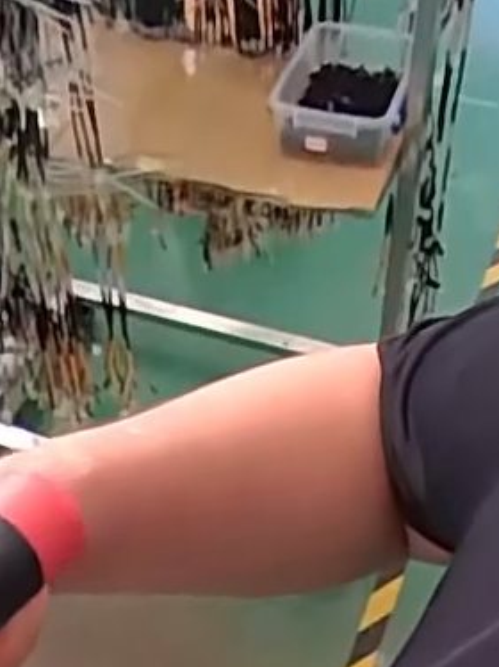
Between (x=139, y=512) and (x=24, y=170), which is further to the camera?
(x=24, y=170)

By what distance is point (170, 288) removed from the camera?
219.8 cm

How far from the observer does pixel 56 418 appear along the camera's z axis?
1.762 meters

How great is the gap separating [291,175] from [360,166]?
96mm

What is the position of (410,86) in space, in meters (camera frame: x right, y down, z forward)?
(0.222, -0.338, 1.491)

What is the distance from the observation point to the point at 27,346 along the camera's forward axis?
5.551 ft

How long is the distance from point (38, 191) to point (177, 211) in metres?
0.562

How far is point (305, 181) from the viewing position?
1452mm

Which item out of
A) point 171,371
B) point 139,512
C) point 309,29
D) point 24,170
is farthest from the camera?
point 171,371

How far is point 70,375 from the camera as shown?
1.681 m

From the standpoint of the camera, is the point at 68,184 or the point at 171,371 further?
the point at 171,371

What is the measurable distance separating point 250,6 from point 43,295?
545 millimetres

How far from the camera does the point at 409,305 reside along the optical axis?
1812mm

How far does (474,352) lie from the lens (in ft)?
1.431

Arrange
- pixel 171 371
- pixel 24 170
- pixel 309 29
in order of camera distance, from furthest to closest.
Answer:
pixel 171 371
pixel 309 29
pixel 24 170

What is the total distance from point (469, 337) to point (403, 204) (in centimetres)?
130.2

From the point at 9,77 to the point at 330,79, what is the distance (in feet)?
1.599

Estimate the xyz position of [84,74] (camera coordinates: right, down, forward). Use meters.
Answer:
(-0.211, -0.331, 1.384)

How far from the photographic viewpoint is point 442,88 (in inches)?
60.21

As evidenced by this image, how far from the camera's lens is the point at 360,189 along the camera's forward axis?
145.9cm

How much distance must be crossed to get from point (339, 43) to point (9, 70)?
0.535 m

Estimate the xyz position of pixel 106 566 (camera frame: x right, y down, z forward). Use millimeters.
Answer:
(-56, 91, 407)
